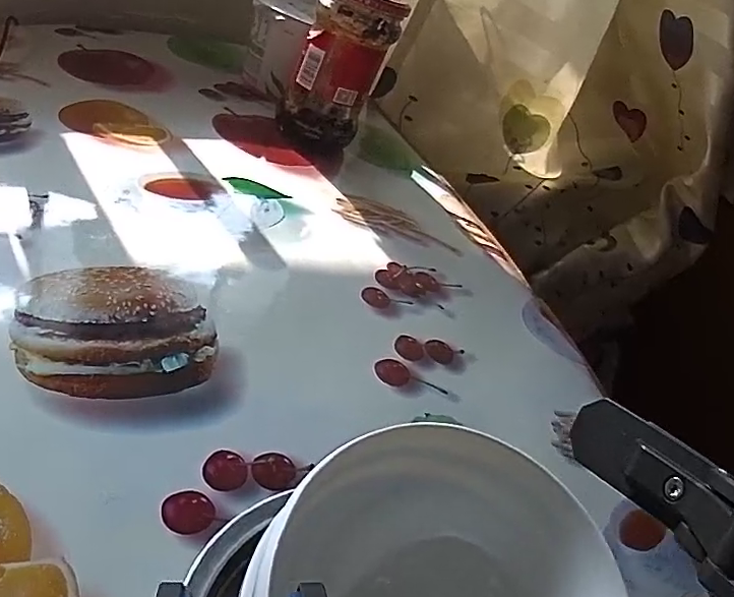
Prompt: Of the point at (x=58, y=457) and the point at (x=379, y=27), which has the smaller depth?
Response: the point at (x=58, y=457)

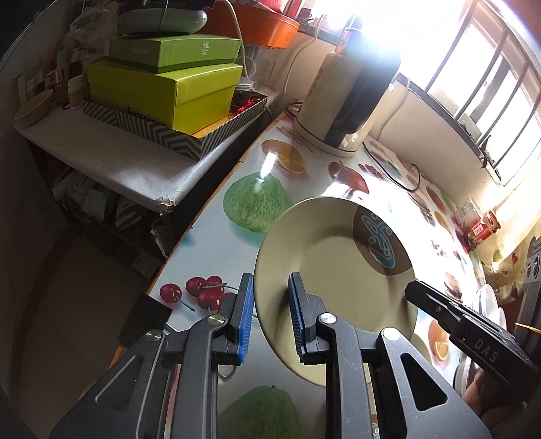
Prompt: Of the point at (x=323, y=89) and the point at (x=340, y=157), which has the smaller depth?
Response: the point at (x=323, y=89)

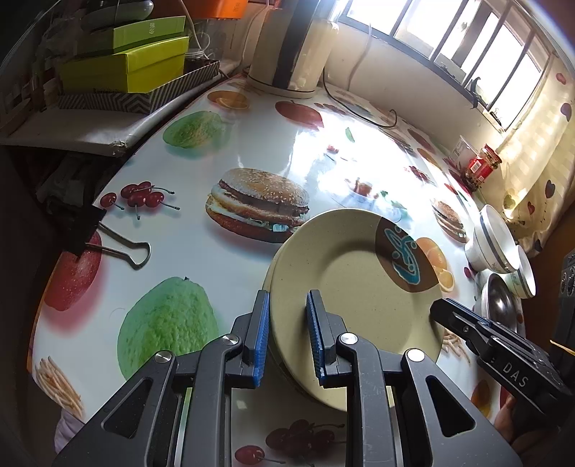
Prompt: Of the point at (x=377, y=144) and the point at (x=143, y=126), which has the smaller depth?
Response: the point at (x=143, y=126)

